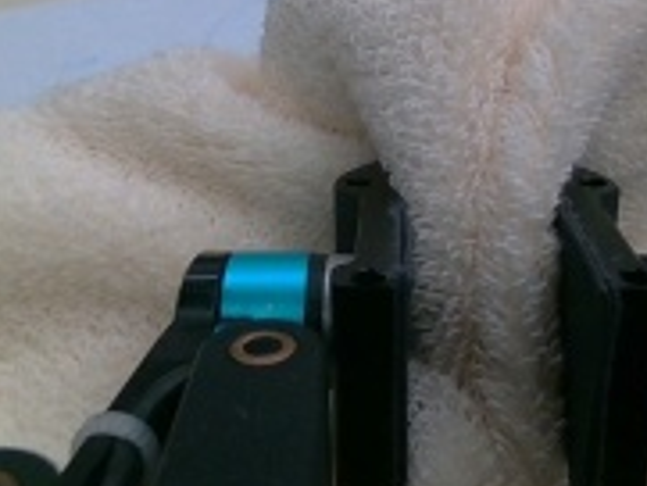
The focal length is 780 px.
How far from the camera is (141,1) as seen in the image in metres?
0.315

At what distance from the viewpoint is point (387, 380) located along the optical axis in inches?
3.20

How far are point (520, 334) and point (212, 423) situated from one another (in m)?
0.048

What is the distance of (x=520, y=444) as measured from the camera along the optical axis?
0.327 feet

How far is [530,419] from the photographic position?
3.90 inches

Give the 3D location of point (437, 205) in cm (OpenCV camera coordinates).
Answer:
(1.6, -0.5, 10.5)

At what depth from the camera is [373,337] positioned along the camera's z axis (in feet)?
0.263

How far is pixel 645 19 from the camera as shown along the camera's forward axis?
0.116m

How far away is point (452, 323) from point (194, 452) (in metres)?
0.051

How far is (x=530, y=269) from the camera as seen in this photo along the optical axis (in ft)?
0.320

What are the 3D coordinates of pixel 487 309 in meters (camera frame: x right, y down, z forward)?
(0.022, 0.009, 0.102)

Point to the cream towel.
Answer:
(634,119)

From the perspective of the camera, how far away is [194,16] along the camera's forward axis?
0.306 metres
